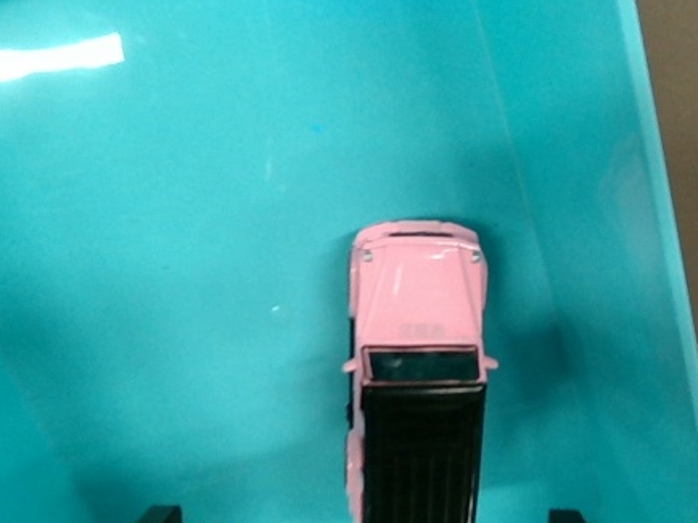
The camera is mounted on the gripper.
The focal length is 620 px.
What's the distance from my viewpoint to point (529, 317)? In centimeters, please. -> 25.6 centimetres
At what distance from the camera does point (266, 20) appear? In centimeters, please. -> 22.9 centimetres
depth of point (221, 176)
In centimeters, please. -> 24.2 centimetres
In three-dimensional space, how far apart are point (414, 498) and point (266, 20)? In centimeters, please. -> 17.9 centimetres
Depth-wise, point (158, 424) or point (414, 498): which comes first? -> point (414, 498)
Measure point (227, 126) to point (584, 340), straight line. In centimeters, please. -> 15.5 centimetres
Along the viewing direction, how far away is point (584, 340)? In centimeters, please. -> 22.7 centimetres
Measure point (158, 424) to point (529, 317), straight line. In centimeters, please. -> 16.1 centimetres
